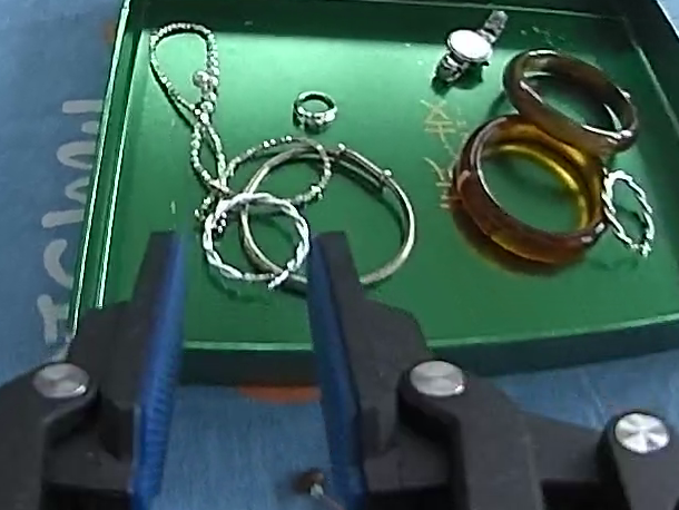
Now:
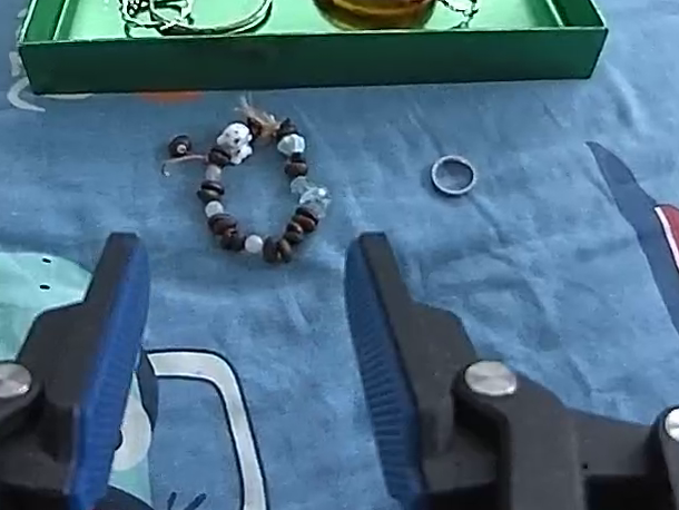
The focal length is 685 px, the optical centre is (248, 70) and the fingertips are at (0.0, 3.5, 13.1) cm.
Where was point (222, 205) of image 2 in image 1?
out of view
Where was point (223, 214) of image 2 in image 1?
out of view
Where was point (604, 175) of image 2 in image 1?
out of view
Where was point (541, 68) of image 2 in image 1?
out of view
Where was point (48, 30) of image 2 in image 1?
[99, 263]
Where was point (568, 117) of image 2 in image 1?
out of view
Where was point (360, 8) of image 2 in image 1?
[525, 252]
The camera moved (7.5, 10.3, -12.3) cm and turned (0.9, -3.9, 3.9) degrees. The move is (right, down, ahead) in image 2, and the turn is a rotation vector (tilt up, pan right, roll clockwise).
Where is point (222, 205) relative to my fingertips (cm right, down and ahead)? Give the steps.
Match in image 1: out of view, so can't triangulate
Depth ≈ 29.5 cm
Right of the camera = (x - centre x) * depth / focal length = (222 - 248) * 29.5 / 685 = -1.1 cm
Down from the camera = (y - centre y) * depth / focal length = (205 - 70) * 29.5 / 685 = 5.8 cm
Offset = (right, down, depth) - fingertips = (-1.1, 5.8, 29.5) - (0.0, 3.5, 13.1) = (-1.1, 2.3, 16.4) cm
Between the fingers? no
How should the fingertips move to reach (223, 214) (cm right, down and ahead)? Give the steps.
Match in image 1: out of view, so can't triangulate
Depth ≈ 28.6 cm
Right of the camera = (x - centre x) * depth / focal length = (223 - 248) * 28.6 / 685 = -1.0 cm
Down from the camera = (y - centre y) * depth / focal length = (214 - 70) * 28.6 / 685 = 6.0 cm
Offset = (right, down, depth) - fingertips = (-1.0, 6.0, 28.6) - (0.0, 3.5, 13.1) = (-1.0, 2.5, 15.5) cm
Between the fingers? no
